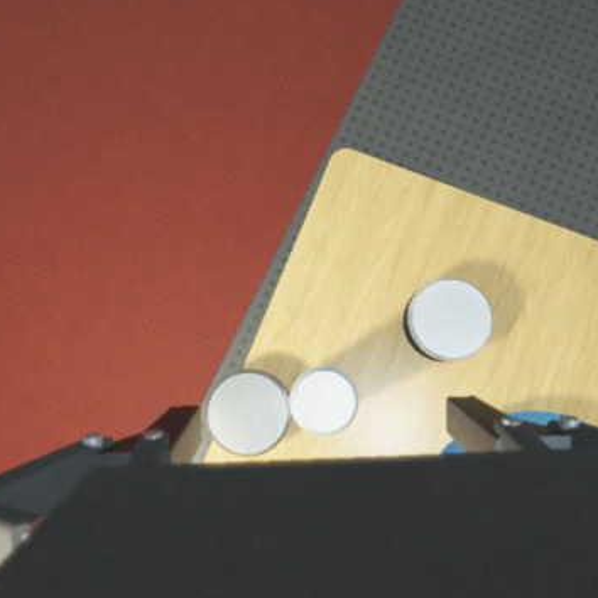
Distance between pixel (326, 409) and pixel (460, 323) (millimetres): 184 millimeters
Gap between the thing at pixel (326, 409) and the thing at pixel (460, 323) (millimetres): 80 millimeters
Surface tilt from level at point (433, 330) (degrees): 0°
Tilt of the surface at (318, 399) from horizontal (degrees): 0°
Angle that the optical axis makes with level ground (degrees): 80°
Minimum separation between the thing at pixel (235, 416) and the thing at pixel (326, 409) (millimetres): 5 millimeters
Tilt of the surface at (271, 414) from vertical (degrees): 90°
